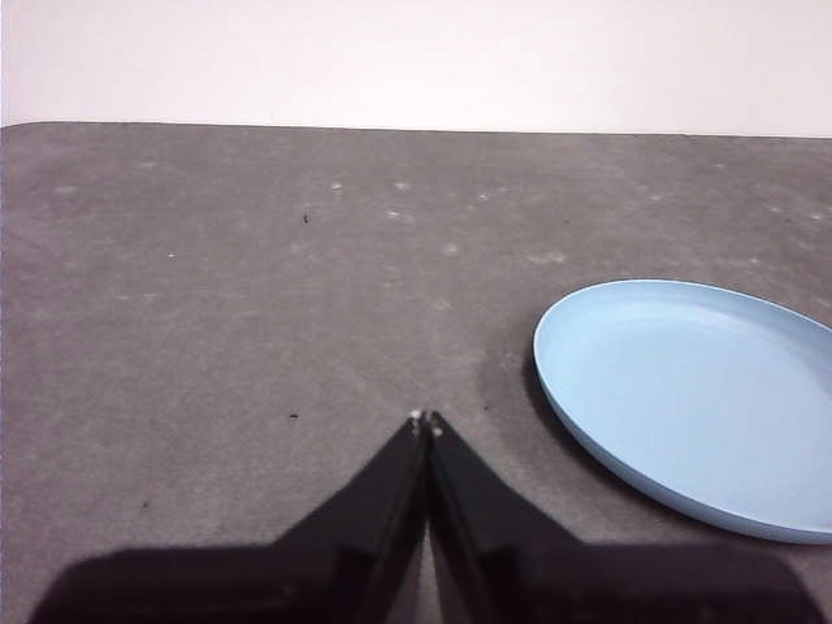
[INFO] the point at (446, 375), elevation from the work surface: 0.0cm.
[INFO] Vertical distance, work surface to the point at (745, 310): 1.9cm.
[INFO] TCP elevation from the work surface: 11.7cm.
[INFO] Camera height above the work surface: 21.1cm.
